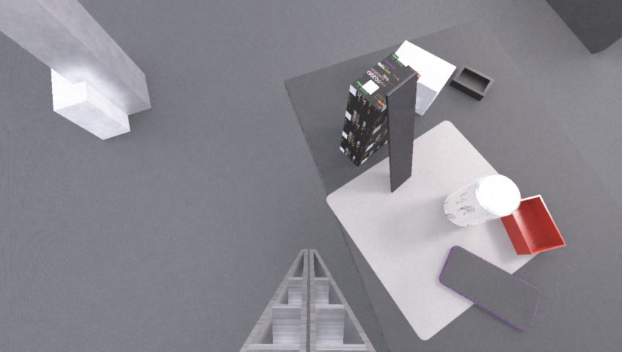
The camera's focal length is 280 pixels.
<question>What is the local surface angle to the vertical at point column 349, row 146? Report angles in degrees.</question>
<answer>0</answer>
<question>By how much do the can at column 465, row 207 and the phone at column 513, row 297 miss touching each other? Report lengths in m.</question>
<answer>0.037</answer>
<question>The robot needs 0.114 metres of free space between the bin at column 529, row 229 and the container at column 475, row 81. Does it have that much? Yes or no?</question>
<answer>Yes.</answer>
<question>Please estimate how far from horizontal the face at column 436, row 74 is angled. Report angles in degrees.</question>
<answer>0</answer>
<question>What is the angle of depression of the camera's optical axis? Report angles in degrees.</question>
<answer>72</answer>
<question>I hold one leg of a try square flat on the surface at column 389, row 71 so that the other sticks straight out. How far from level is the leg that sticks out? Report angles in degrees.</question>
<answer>90</answer>
